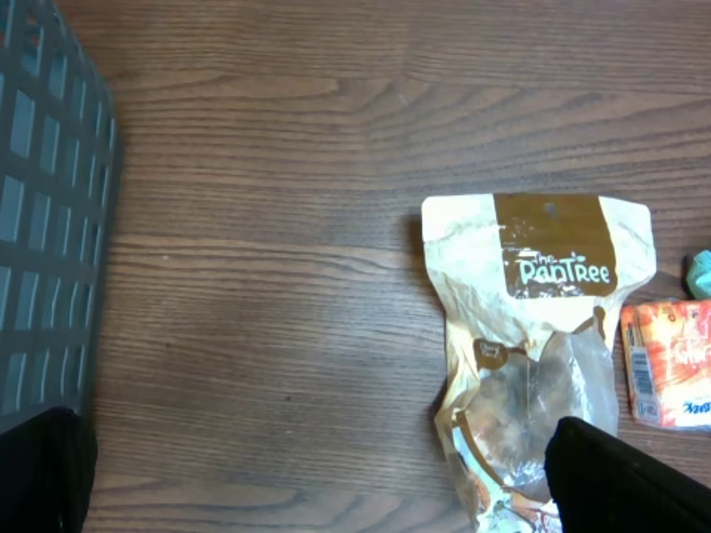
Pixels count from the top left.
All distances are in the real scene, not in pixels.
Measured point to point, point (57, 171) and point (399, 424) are 250 mm apart.
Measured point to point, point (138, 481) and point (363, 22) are 358 mm apart.
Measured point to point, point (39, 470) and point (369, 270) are 263 mm apart.
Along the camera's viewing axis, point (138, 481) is 305 mm out.
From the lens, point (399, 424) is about 319 mm away.
